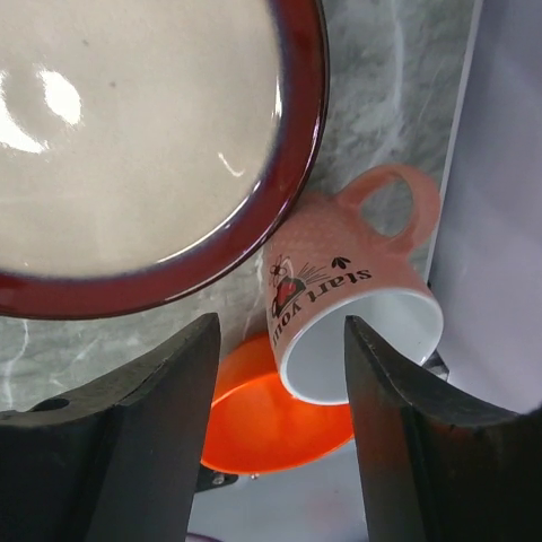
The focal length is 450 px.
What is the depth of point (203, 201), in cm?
20.3
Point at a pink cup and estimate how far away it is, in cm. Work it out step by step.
Position in the image: (333, 270)
Endpoints: (268, 287), (424, 283)
Size in pixels = √((424 − 268)² + (287 − 283)²) = 156 px
Actual size ≈ 6.3 cm
Depth = focal length × actual size ÷ size in pixels = 450 × 6.3 ÷ 156 = 18.2 cm
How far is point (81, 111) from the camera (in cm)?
16.5
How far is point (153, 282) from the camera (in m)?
0.22
